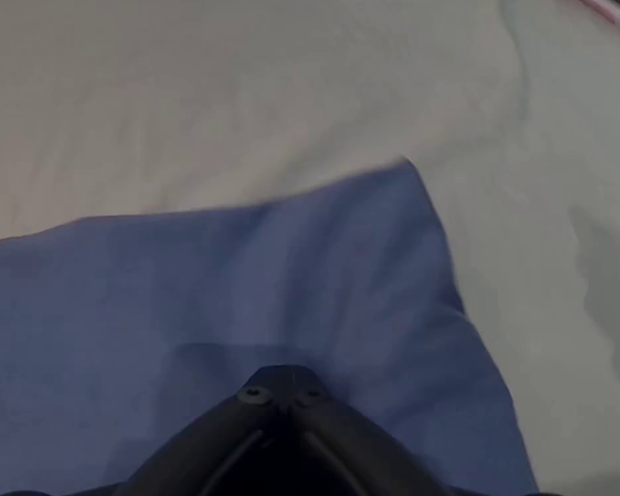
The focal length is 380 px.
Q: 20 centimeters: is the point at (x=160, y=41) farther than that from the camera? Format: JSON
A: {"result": true}
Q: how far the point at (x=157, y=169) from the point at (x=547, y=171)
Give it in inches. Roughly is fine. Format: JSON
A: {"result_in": 10}
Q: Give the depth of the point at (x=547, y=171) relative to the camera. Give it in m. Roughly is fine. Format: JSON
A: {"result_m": 0.22}
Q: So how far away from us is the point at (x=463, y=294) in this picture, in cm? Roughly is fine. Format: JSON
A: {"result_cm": 17}
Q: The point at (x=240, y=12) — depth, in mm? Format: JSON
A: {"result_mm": 325}
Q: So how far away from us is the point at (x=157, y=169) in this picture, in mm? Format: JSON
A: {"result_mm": 203}
